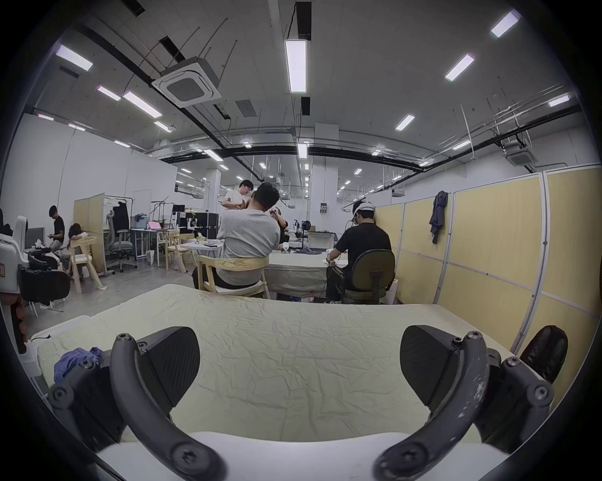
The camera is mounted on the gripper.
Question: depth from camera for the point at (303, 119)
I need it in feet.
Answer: 20.2 feet.

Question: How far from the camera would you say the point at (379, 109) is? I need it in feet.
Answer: 15.7 feet.

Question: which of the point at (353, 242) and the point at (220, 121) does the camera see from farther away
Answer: The point at (220, 121).

